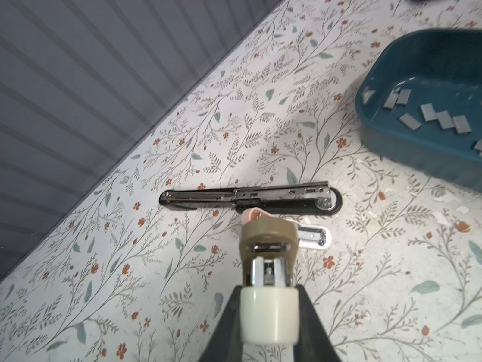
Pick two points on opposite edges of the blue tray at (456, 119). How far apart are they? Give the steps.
True size ≈ 17.7 cm
Opposite edges: (455, 182), (458, 30)
Size in the image = sqrt((458 - 455)^2 + (182 - 30)^2) = 152 px
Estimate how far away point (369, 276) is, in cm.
22.4
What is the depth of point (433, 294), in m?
0.200
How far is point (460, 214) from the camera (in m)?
0.221
